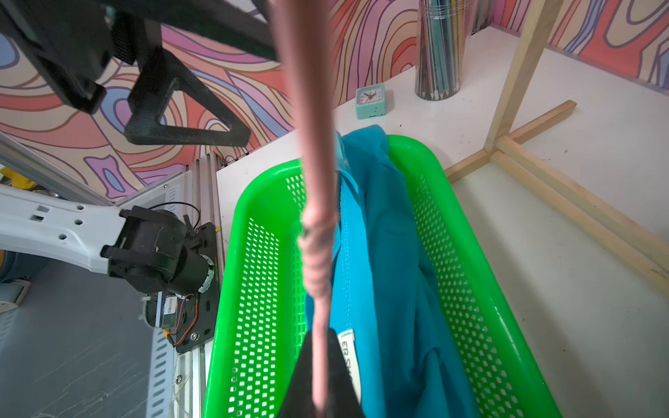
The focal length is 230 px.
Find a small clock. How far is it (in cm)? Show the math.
Position in the image: (370, 96)
Edge pixels: (367, 86), (373, 116)
Apparent size = sqrt((373 - 367)^2 + (116 - 86)^2) = 31 px
Real size ≈ 6.6 cm
Distance = focal length * real size / apparent size = 230 * 6.6 / 31 = 49.0 cm
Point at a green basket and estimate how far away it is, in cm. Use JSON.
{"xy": [261, 325], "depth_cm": 28.3}
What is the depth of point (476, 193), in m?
0.34
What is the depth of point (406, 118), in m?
0.46
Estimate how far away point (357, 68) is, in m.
0.57
